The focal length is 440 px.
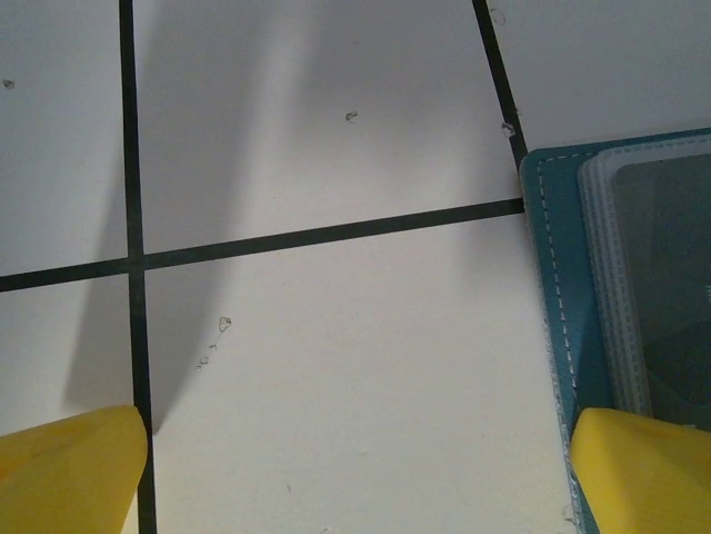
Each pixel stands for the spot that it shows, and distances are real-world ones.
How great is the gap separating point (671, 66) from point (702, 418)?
92mm

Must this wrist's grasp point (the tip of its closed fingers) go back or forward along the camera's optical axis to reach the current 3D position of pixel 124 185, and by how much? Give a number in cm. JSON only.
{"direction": "forward", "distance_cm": 1.8}

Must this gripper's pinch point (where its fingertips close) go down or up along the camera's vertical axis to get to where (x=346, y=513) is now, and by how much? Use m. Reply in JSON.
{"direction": "down", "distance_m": 0.018}

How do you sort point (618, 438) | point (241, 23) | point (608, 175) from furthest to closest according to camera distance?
point (241, 23), point (608, 175), point (618, 438)

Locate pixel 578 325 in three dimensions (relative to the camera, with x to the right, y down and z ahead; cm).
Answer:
(5.0, 1.2, 9.7)

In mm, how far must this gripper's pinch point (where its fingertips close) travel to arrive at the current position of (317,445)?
11

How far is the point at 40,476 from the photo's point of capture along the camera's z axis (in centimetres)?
6.5

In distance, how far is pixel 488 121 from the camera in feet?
0.377

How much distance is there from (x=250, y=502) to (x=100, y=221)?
0.076 m

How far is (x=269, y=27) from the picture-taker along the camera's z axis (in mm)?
122

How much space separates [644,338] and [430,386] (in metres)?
0.047

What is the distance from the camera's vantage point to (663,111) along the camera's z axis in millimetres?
115

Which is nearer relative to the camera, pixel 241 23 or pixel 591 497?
pixel 591 497

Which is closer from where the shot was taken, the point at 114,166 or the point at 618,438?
the point at 618,438

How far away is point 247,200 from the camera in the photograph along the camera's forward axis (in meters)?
0.110

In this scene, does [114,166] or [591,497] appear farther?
[114,166]

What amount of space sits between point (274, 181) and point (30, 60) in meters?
0.078

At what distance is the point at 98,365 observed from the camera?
10.1 centimetres

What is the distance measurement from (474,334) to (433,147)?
0.159 ft

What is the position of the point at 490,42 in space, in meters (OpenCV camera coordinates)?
(0.038, -0.063, 0.121)

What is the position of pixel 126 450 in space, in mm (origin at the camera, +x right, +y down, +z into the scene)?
(-45, 36, 87)

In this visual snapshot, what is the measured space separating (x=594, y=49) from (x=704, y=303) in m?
0.073

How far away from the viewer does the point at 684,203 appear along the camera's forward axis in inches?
3.90

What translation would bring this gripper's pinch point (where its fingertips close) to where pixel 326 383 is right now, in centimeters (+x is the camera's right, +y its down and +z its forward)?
(-0.8, -0.8, 0.6)

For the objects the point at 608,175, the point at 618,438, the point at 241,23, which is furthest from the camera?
the point at 241,23

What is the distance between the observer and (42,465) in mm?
67

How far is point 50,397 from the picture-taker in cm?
10.0
